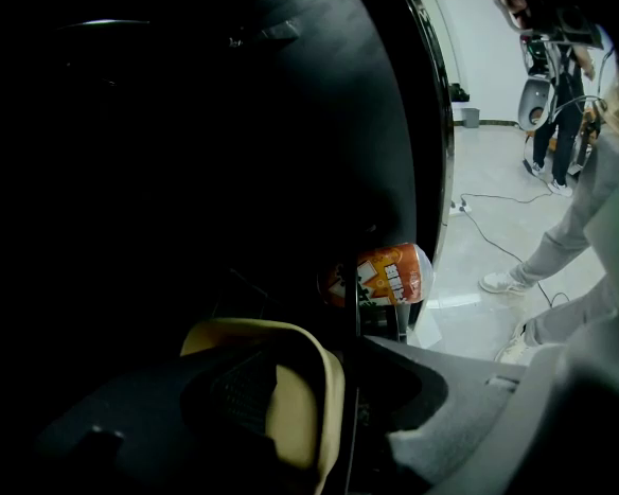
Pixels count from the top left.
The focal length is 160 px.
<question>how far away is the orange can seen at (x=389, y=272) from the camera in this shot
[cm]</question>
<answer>Around 14.4 centimeters</answer>
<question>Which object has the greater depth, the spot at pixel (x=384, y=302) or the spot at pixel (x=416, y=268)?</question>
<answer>The spot at pixel (x=384, y=302)</answer>
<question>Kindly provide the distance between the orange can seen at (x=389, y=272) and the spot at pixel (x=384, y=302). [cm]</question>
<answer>Around 3.4 centimeters</answer>
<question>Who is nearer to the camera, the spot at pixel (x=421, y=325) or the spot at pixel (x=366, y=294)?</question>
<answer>The spot at pixel (x=366, y=294)</answer>
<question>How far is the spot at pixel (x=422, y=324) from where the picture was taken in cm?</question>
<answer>Around 58.3 centimeters</answer>
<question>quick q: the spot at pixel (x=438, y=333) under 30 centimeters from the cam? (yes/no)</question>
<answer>No</answer>
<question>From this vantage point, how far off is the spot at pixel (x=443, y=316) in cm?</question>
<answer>Around 55.0 centimeters</answer>
